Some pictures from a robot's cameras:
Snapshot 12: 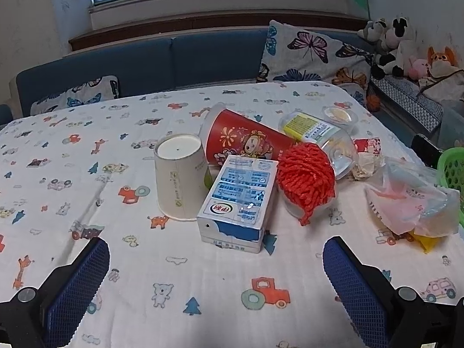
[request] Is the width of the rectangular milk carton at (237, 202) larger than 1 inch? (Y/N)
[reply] Y.
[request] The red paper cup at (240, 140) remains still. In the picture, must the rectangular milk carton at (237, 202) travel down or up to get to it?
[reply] up
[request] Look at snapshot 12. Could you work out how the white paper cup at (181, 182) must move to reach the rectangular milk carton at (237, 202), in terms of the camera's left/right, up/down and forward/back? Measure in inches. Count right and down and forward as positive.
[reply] 2.3, 0.8, -0.4
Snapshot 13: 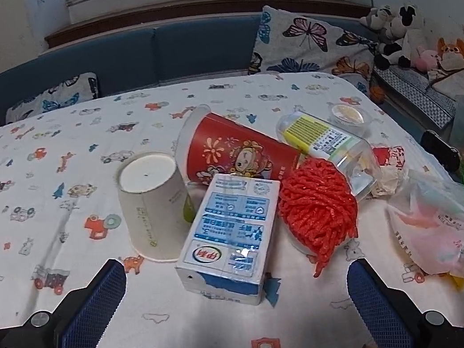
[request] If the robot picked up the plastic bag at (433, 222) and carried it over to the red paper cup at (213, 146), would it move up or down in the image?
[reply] up
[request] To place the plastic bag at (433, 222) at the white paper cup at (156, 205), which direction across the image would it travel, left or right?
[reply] left
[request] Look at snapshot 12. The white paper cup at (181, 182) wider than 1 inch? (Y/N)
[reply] Y.
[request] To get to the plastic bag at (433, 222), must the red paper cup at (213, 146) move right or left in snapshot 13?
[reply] right
